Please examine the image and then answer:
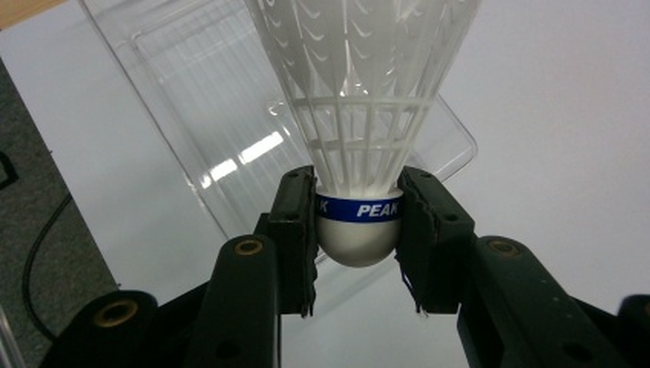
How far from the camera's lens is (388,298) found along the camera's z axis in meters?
0.256

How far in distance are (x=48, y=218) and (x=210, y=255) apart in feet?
2.902

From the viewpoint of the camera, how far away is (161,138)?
0.273m

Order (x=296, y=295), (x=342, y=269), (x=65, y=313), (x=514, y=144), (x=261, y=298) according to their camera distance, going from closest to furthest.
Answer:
(x=261, y=298) → (x=296, y=295) → (x=342, y=269) → (x=514, y=144) → (x=65, y=313)

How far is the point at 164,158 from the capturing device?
0.270m

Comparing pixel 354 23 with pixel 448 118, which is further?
pixel 448 118

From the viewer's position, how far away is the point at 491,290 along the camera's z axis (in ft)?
0.195

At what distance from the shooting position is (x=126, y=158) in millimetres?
269

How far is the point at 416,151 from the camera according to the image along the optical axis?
0.281 meters

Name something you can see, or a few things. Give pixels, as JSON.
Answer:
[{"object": "white shuttlecock", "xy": [361, 138]}]

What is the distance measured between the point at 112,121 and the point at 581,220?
399 mm

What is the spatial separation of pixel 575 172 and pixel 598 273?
84 millimetres

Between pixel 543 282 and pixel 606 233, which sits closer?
pixel 543 282

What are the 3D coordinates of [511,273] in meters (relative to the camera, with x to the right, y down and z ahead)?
(0.035, 0.017, 0.061)

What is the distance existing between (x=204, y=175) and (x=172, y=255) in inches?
2.62

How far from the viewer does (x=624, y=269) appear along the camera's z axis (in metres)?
0.268

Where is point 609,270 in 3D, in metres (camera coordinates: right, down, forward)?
(0.230, 0.070, 0.267)

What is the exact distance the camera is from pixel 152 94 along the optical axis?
10.98 inches
